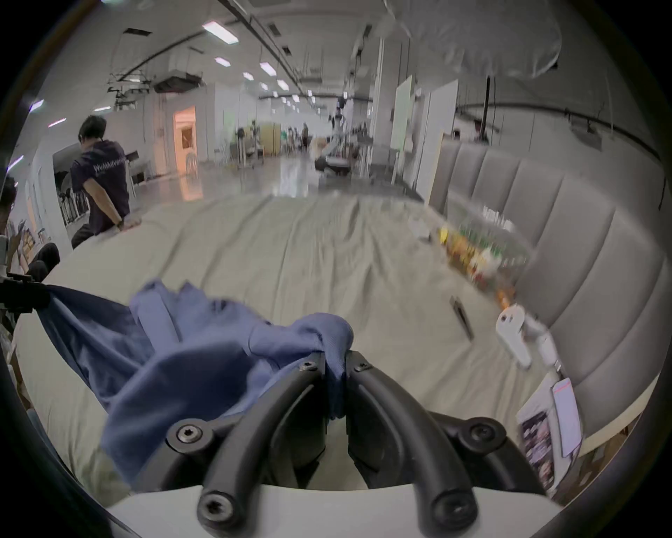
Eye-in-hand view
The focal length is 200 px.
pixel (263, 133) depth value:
5.35 m
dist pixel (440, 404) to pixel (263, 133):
7.43 m
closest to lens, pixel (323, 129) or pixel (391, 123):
Pixel (391, 123)
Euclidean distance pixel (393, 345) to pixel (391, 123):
5.76 m
